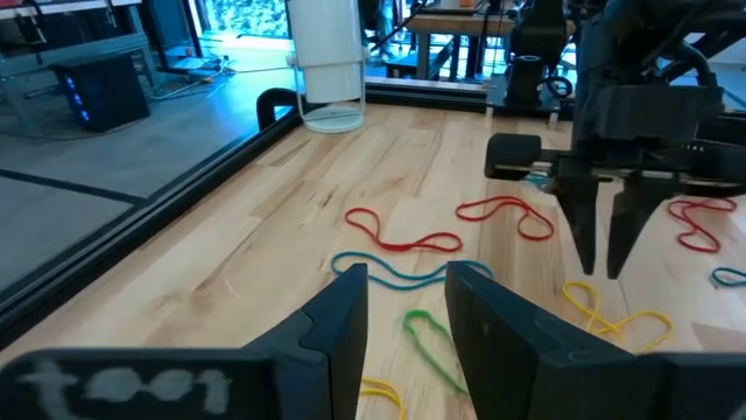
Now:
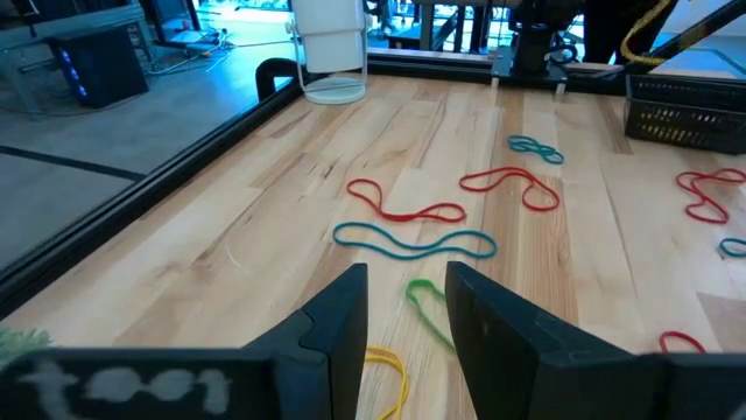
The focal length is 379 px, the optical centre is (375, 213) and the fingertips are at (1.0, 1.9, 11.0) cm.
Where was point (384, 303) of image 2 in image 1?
[381, 334]
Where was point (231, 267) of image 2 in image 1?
[230, 298]
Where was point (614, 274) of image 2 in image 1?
[609, 305]
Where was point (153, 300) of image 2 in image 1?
[152, 331]
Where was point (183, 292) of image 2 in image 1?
[182, 322]
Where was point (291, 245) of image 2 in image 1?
[290, 275]
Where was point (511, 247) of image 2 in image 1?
[507, 278]
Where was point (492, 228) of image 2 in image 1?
[488, 257]
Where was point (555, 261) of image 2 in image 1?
[550, 291]
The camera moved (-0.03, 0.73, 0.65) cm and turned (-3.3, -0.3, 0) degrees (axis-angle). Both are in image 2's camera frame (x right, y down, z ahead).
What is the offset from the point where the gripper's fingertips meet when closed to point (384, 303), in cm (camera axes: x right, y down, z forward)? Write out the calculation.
In image 1: (381, 334)
Lens distortion: small
Corrected for the turn = (381, 334) rotated by (3.3, 0.3, 0) degrees = (383, 310)
Shift in y = 310 − 303 = 7 px, too small to triangulate
Depth ≈ 28.3 cm
Right of the camera = (x − centre x) × depth ÷ focal length = (384 − 375) × 28.3 ÷ 379 = 0.7 cm
Down from the camera = (y − centre y) × depth ÷ focal length = (303 − 213) × 28.3 ÷ 379 = 6.7 cm
From the fingertips = (right, down, depth) − fingertips = (0.7, 6.7, 28.3) − (1.0, 1.9, 11.0) = (-0.3, 4.8, 17.3) cm
Between the fingers? no
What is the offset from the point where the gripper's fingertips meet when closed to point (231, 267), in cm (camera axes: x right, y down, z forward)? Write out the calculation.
In image 1: (230, 298)
Lens distortion: small
Corrected for the turn = (230, 298) rotated by (3.3, 0.3, 0) degrees = (234, 275)
Shift in y = 275 − 267 = 8 px, too small to triangulate
Depth ≈ 31.7 cm
Right of the camera = (x − centre x) × depth ÷ focal length = (231 − 375) × 31.7 ÷ 379 = -12.0 cm
Down from the camera = (y − centre y) × depth ÷ focal length = (267 − 213) × 31.7 ÷ 379 = 4.5 cm
From the fingertips = (right, down, depth) − fingertips = (-12.0, 4.5, 31.7) − (1.0, 1.9, 11.0) = (-13.0, 2.6, 20.7) cm
Between the fingers? no
